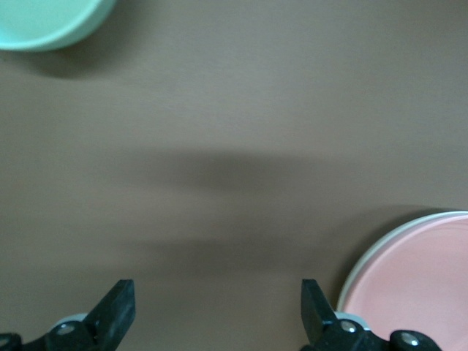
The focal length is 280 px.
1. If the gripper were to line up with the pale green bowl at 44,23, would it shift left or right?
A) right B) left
B
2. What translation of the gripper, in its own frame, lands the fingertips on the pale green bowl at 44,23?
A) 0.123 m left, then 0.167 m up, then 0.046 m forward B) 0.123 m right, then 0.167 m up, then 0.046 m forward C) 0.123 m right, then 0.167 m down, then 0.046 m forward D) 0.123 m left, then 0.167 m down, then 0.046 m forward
A
